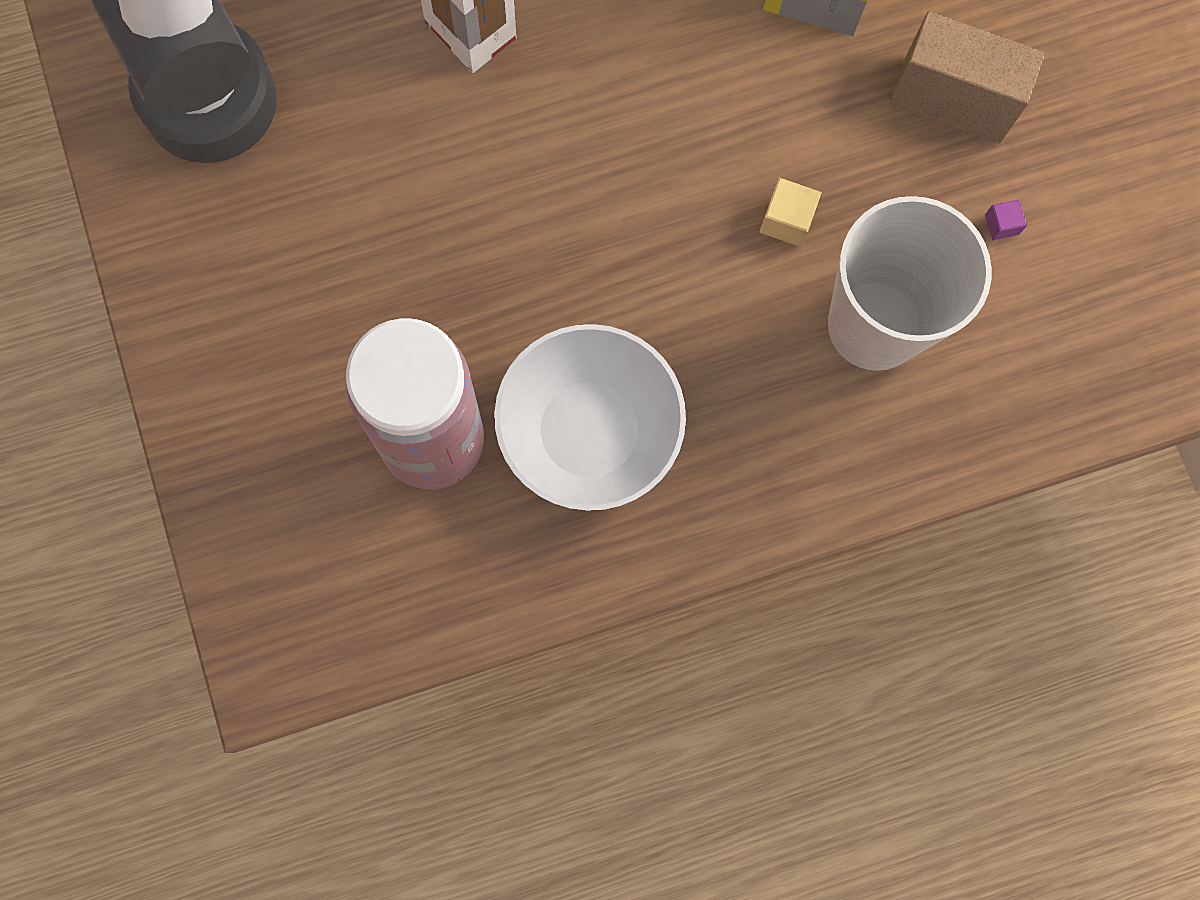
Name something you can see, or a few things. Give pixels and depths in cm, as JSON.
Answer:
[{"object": "box", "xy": [966, 77], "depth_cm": 82.8}, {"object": "cup", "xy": [906, 281], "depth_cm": 84.1}]

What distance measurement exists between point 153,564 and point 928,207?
945 millimetres

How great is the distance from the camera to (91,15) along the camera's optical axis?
884 millimetres

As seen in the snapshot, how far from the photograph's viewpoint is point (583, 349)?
826 millimetres

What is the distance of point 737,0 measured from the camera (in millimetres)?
897

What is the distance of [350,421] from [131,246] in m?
0.173

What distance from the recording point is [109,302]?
2.773ft

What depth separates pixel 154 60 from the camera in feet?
2.467

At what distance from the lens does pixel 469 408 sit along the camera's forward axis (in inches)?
28.39

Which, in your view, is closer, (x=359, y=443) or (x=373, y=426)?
(x=373, y=426)

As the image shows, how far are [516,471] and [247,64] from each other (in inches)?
10.76

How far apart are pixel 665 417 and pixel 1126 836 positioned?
2.783 ft

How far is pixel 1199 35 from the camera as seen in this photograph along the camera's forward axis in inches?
35.42

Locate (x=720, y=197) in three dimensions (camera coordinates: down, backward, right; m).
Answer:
(-0.155, -0.869, 0.074)

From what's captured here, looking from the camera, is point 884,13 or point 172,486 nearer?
point 172,486

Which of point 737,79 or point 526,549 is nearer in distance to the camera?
point 526,549

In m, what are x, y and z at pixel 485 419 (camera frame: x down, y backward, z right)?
(-0.018, -0.836, -0.068)

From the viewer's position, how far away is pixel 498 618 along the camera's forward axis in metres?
0.811
